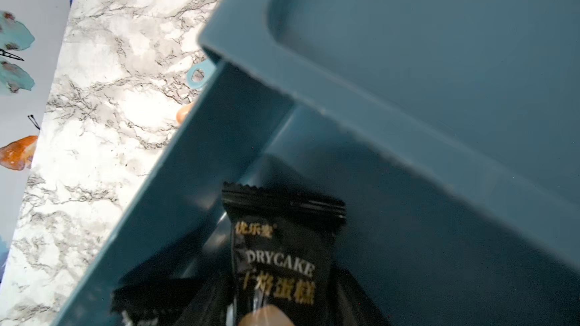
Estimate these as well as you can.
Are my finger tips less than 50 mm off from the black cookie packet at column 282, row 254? yes
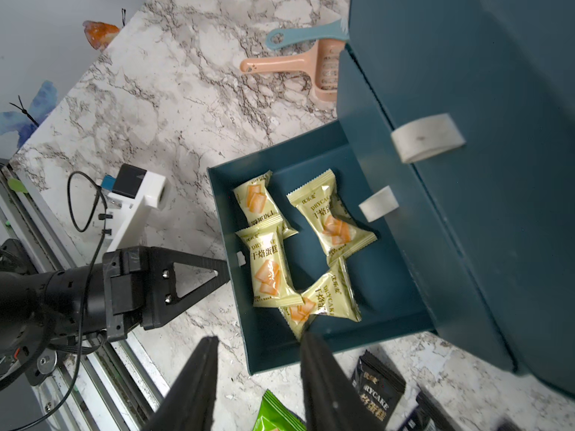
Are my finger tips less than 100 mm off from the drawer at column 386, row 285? no
